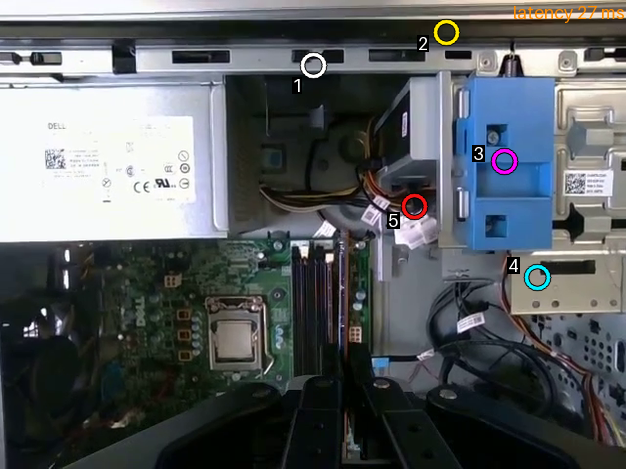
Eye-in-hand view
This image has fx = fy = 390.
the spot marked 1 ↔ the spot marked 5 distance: 6.7 inches
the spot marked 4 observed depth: 7.7 inches
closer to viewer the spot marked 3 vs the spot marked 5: the spot marked 3
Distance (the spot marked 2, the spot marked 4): 5.0 inches
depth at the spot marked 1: 7.2 inches
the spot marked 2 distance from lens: 7.0 inches
